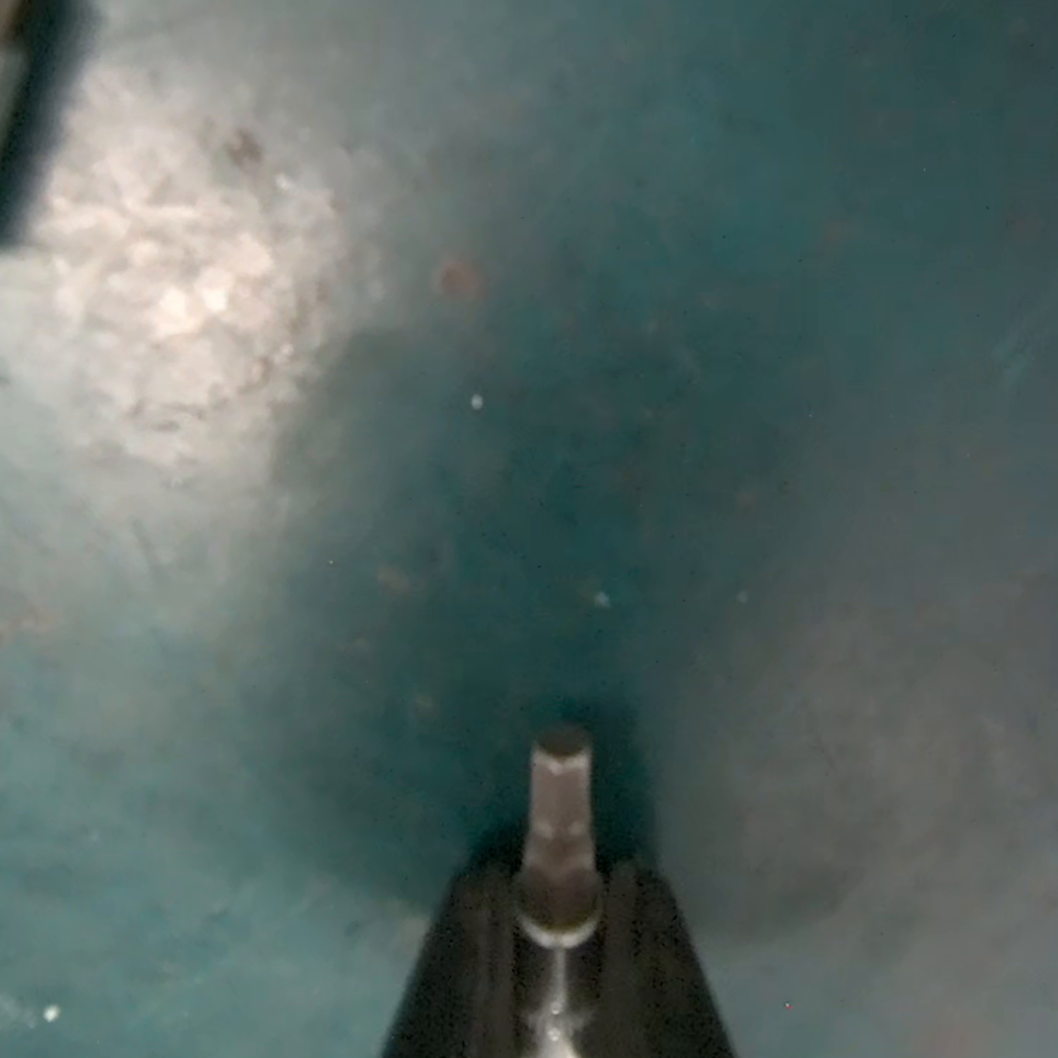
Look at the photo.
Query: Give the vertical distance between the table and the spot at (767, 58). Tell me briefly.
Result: It's 0.000 meters up.
